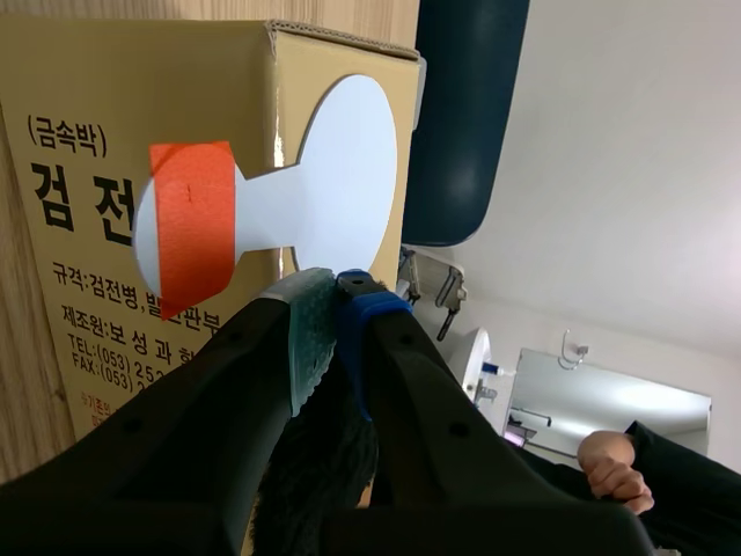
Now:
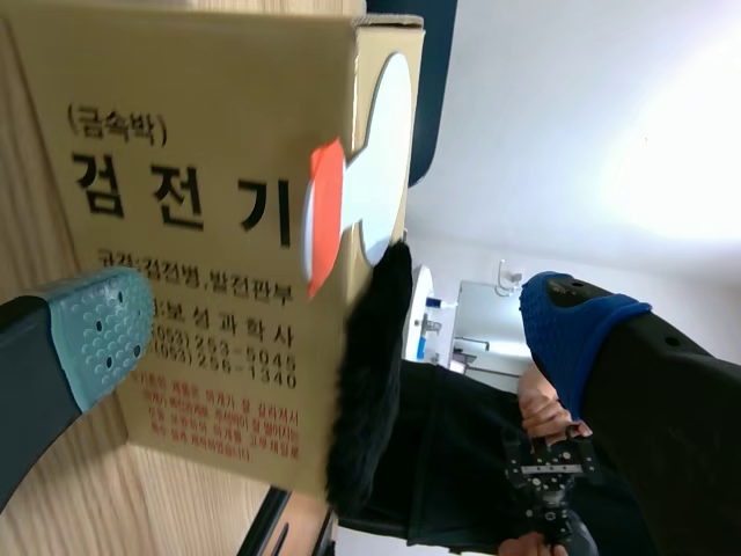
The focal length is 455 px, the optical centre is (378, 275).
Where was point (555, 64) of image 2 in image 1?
[628, 131]
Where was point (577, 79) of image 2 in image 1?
[652, 147]
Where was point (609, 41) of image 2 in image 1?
[688, 109]
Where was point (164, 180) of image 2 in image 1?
[105, 192]
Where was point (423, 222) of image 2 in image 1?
[481, 284]
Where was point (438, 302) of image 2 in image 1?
[495, 368]
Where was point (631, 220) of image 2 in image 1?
[715, 299]
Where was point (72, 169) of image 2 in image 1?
[32, 179]
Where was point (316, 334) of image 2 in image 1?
hidden
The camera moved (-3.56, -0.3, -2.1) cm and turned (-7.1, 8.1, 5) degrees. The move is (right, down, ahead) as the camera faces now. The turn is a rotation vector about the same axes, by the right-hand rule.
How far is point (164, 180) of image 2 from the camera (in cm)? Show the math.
Match in image 1: (105, 192)
Lens distortion: small
With the camera's turn undone = (105, 192) rotated by (7.1, -8.1, -5) degrees = (-12, 151)
Shift in x = -12 - 164 = -176 px
Pixels from centre = -12 - 378 = -390 px
Depth = (focal length * move right - pixels from centre * move ahead) / shift = (455 * (-3.56) - (-390) * (-2.1)) / (-176) = (-1619.8 - 819) / (-176) = -2438.8 / (-176) = 13.9 cm
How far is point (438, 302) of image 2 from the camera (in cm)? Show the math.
Match in image 1: (495, 368)
Lens distortion: small
With the camera's turn undone = (495, 368) rotated by (7.1, -8.1, -5) degrees = (432, 301)
Shift in x = 432 - 438 = -6 px, too small to triangulate
Estimated depth ≈ 256.6 cm
